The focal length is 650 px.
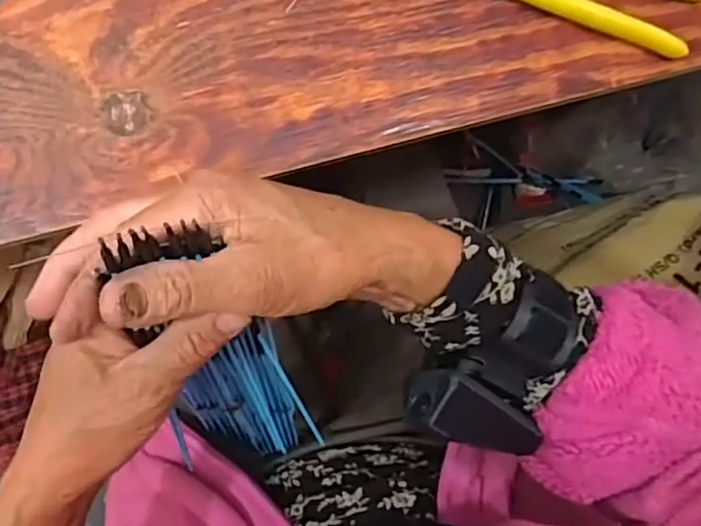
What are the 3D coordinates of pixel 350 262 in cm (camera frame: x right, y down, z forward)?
(-0.2, -0.1, 27.3)

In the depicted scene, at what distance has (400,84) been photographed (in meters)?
0.382

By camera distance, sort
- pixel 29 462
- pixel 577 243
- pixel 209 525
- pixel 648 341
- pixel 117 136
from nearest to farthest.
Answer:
pixel 29 462 < pixel 648 341 < pixel 117 136 < pixel 209 525 < pixel 577 243

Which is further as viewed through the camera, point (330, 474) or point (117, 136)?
point (330, 474)

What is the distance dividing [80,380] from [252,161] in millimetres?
160

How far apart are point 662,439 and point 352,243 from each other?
0.532 ft

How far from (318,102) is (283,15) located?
2.31 inches

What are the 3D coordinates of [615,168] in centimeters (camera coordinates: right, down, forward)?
(44.0, -16.4, 115.1)

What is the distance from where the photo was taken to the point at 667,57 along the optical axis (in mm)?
396

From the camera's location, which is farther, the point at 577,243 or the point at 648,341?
the point at 577,243

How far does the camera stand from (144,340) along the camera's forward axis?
289mm

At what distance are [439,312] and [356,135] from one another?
13.1 cm

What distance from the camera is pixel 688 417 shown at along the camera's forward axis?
30.6 cm

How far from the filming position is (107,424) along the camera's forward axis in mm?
275

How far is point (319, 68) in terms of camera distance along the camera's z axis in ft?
1.247

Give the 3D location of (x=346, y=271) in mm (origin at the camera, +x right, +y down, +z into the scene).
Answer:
(-3, 3, 273)

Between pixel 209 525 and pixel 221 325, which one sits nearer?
pixel 221 325

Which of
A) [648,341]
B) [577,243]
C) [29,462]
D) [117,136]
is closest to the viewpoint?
[29,462]

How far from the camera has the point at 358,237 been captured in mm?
274

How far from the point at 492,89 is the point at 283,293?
203 mm

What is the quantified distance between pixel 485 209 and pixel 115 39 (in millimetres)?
896

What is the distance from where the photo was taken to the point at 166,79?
373mm

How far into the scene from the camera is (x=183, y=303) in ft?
0.840
